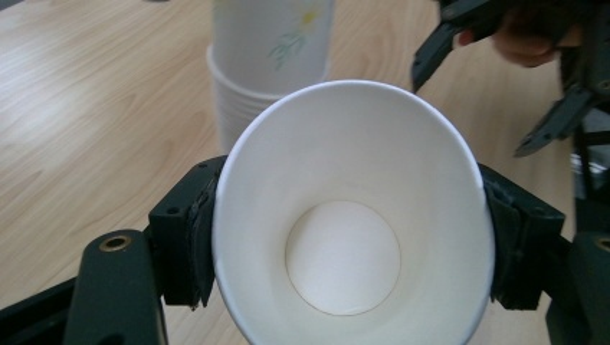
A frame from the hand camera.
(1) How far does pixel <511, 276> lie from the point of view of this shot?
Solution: roughly 70 mm
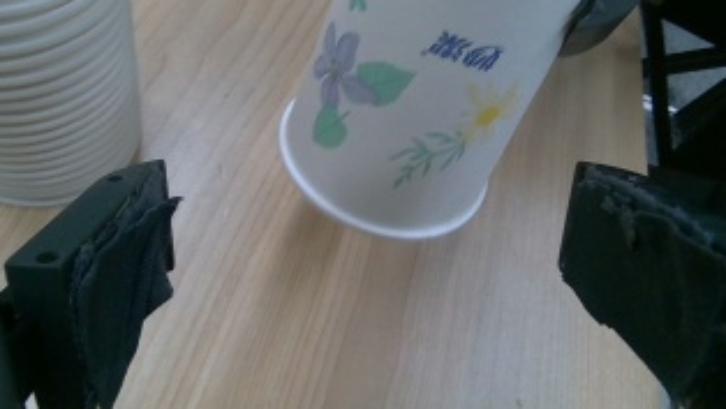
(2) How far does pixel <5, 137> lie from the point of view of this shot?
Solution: roughly 138 mm
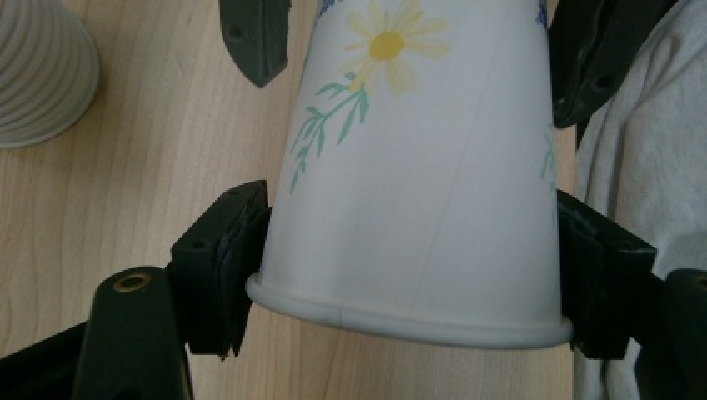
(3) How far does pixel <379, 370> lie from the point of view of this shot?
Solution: roughly 163 mm
